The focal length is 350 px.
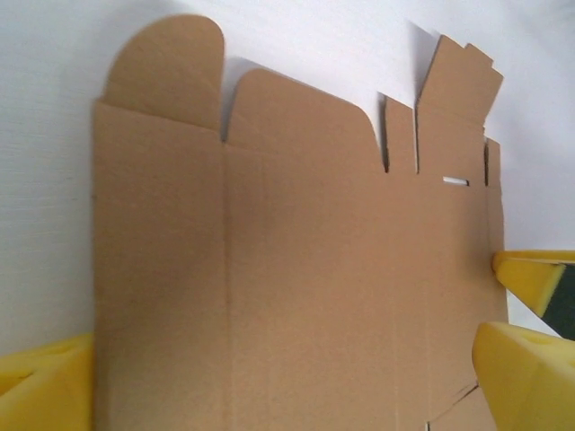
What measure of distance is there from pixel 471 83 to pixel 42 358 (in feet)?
0.942

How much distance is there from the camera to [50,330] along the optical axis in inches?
3.62

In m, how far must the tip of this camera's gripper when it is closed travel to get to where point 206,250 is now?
0.044

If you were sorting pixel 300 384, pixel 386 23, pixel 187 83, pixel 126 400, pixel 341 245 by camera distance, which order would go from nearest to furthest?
pixel 126 400, pixel 187 83, pixel 300 384, pixel 341 245, pixel 386 23

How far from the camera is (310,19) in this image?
0.163 metres

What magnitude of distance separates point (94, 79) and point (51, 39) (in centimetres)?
1.4

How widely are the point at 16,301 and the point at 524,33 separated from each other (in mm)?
503

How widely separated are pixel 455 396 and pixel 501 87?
274mm

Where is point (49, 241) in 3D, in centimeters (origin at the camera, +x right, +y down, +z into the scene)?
(-6.2, 0.7, 9.3)

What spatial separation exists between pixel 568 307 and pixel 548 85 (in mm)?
362

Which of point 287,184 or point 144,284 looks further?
point 287,184

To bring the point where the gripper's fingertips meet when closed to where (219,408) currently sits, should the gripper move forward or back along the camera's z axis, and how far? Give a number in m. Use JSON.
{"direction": "forward", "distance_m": 0.022}

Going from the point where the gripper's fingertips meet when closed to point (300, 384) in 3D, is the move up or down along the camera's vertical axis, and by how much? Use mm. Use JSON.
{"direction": "down", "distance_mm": 32}

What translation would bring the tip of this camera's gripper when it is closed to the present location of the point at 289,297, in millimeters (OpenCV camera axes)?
(0, -2, 45)

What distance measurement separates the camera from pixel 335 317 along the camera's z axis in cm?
15.4

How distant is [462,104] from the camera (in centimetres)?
25.2

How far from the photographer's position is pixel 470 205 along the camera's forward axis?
0.253m

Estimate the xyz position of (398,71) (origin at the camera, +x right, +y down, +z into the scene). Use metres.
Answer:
(0.069, -0.087, 0.211)

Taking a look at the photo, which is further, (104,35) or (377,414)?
(377,414)

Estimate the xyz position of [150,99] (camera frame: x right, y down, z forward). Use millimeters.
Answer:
(-42, -36, 110)

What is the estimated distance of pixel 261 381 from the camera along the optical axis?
127 millimetres

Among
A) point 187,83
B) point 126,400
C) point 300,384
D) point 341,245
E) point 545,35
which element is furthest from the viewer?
point 545,35

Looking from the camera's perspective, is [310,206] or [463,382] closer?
[310,206]

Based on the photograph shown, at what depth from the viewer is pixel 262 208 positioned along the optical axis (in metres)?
0.134

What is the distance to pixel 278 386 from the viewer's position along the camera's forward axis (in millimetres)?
131

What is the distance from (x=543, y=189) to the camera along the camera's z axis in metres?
0.391

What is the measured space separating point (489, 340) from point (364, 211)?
0.307ft
